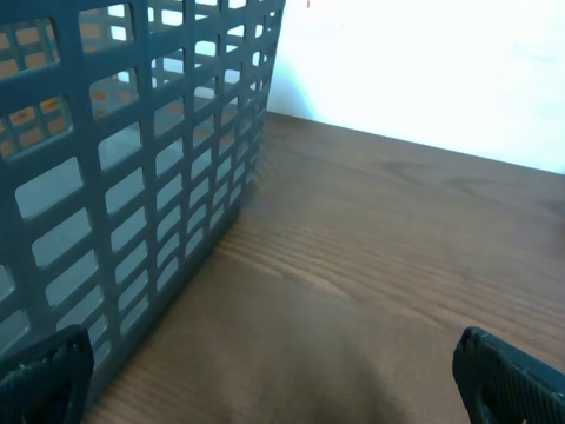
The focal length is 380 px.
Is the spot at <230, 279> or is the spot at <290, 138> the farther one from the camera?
the spot at <290, 138>
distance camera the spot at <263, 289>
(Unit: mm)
~325 millimetres
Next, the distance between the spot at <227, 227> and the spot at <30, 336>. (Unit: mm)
~236 millimetres
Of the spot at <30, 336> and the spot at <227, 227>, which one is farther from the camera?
the spot at <227, 227>
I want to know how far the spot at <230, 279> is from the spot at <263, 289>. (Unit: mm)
~30 millimetres
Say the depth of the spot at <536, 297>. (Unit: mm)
~348 millimetres
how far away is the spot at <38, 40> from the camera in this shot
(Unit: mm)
~348 millimetres
